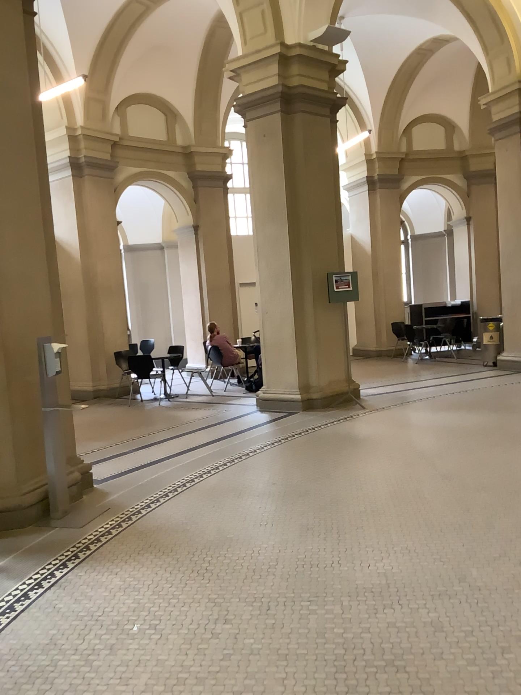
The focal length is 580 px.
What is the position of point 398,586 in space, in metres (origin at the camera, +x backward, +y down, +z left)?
(-2.89, 1.20, -0.69)

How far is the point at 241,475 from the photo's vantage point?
16.2ft

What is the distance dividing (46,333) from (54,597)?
2.06m

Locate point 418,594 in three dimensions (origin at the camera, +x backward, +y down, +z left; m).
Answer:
(-2.80, 1.21, -0.76)

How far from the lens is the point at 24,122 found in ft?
14.3

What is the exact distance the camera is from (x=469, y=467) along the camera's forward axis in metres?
4.66

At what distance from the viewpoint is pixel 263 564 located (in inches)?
128

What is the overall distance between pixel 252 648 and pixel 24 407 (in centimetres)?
262

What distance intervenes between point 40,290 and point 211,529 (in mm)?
2228

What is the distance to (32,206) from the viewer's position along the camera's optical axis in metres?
4.39

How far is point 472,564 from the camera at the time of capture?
3053mm

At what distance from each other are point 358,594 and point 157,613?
98cm

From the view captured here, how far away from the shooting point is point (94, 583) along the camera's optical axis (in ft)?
10.4

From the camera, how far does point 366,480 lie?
4.52 m

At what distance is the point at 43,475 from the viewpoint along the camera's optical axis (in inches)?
169

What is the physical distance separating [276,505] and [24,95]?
3616 mm

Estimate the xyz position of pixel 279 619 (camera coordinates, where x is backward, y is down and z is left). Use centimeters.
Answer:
(-268, 127, -8)
